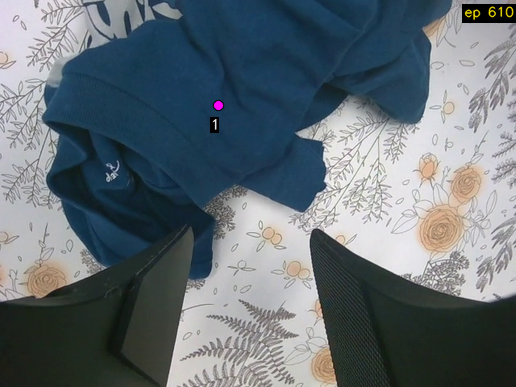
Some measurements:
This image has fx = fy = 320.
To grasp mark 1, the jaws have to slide left.
